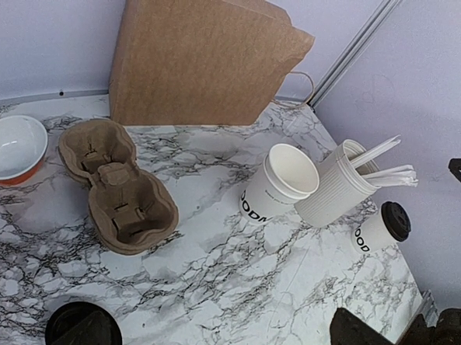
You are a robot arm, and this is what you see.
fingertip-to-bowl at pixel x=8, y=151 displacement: 0.32 m left; 0.01 m up; 0.24 m forward
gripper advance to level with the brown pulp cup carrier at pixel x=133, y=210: 0.25 m
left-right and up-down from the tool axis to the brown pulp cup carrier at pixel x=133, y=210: 0.12 m left; 0.08 m down
